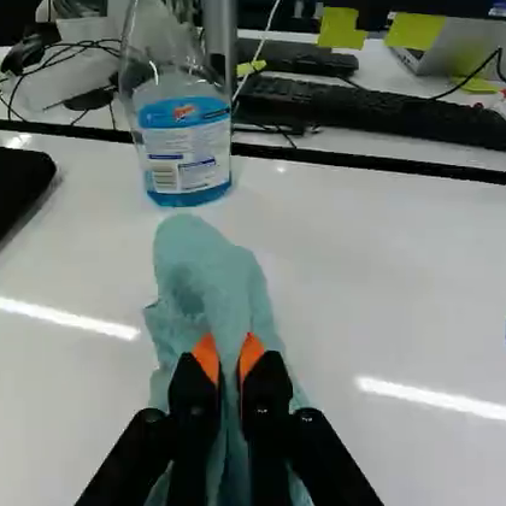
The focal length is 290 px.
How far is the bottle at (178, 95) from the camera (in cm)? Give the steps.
Actual size ≈ 9.9 cm
Opposite edges: (125, 110), (222, 84)
Size in the image = √((222 − 125)² + (110 − 84)²) = 100 px
Depth = focal length × actual size / size in the image = 290 × 9.9 / 100 = 28.7 cm
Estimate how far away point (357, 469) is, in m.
0.102
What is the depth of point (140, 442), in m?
0.113
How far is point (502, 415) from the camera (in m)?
0.215
